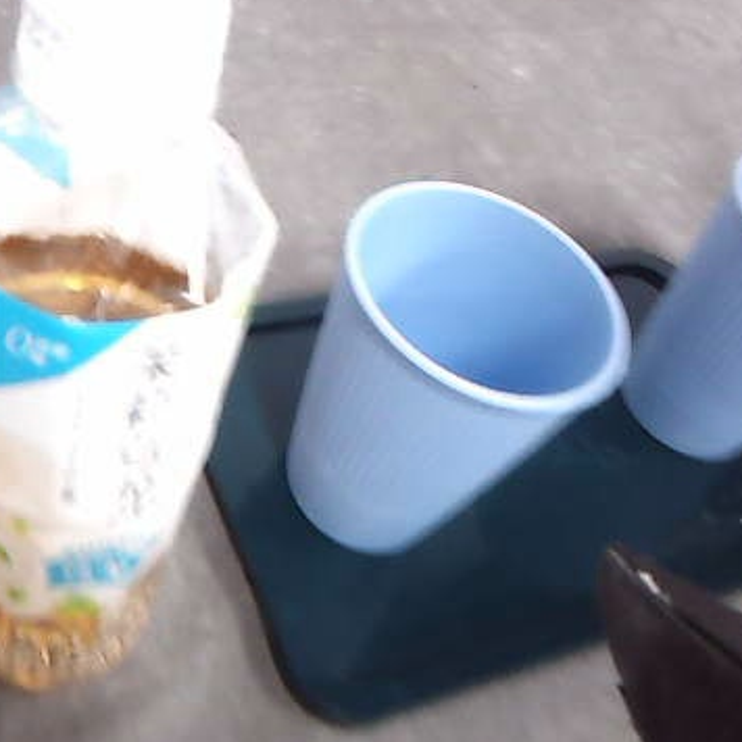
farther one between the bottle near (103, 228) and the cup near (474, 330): The cup.
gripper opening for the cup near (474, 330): 0.114 meters.
